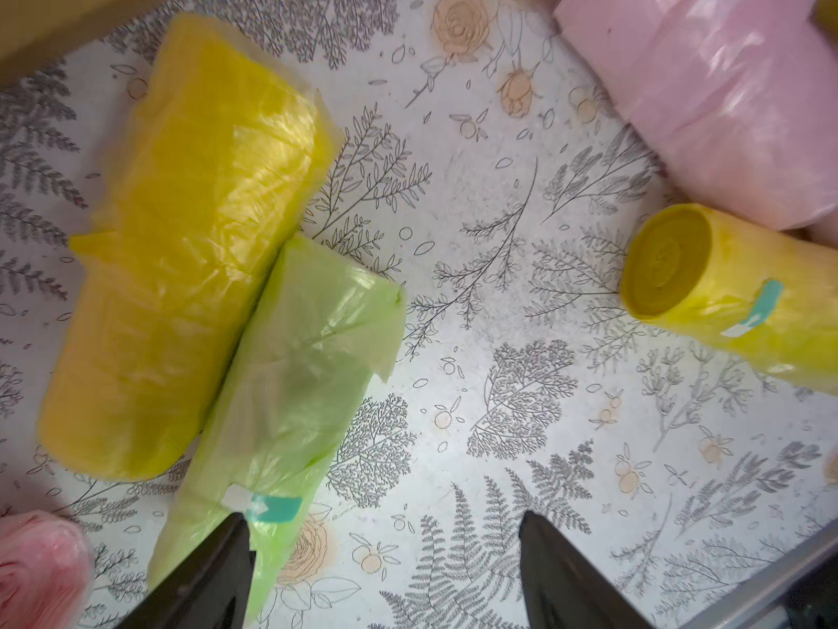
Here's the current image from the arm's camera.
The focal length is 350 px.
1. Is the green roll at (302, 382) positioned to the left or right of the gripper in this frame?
Left
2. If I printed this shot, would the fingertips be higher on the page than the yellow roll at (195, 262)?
Nope
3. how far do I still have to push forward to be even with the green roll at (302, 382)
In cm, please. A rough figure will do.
4 cm
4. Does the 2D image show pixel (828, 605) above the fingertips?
Nope
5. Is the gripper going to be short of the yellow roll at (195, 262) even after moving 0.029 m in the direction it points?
Yep
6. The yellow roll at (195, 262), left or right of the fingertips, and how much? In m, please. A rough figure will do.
0.07 m to the left
